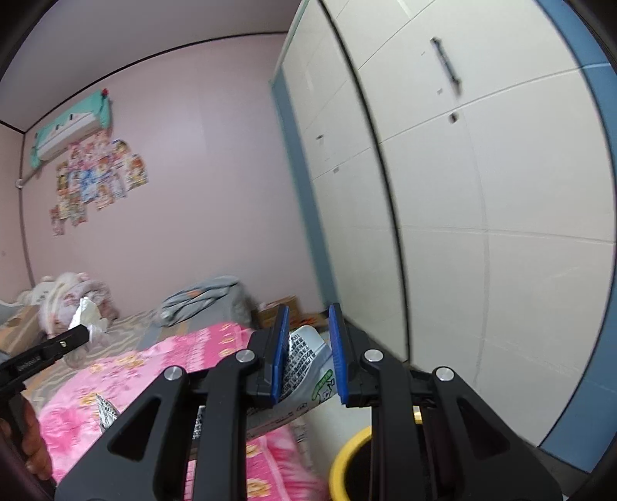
Input: I want to know how far the spot at pixel <148, 121> is from the camera. (in mm)
Output: 1434 millimeters
Input: From the camera, how far is the spot at pixel <329, 432>? (in mm)
Output: 864 millimeters
Input: What is the true 3D distance from the spot at pixel <259, 449> to the spot at pixel <374, 326>? (in mm)
Output: 998 millimeters
Input: Can you tell how far the spot at pixel <259, 449> is from the camera? (in mm)
Output: 328 millimeters
